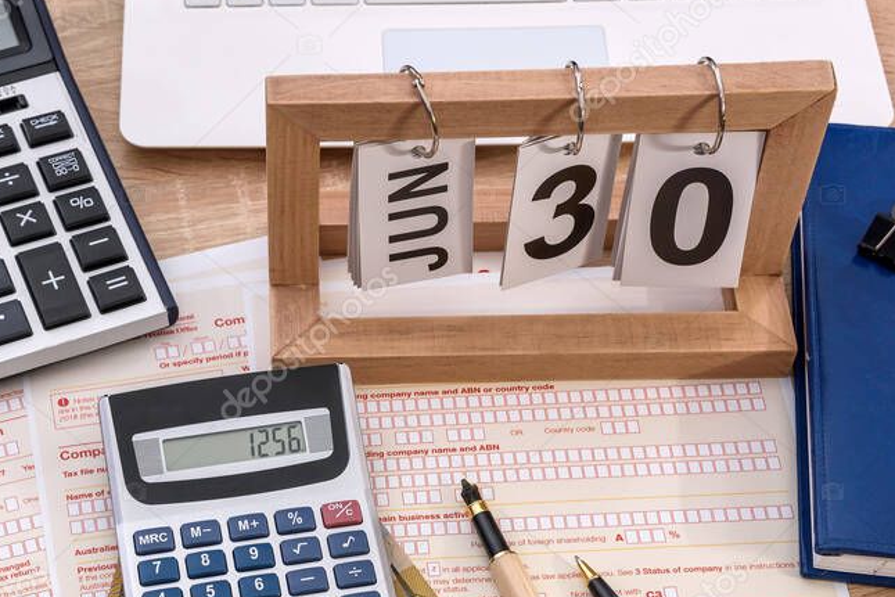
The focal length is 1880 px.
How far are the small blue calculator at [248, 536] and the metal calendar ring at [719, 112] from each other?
Approx. 8 inches
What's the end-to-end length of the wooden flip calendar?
Approx. 7 inches
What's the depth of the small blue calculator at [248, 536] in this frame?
Approx. 26 inches
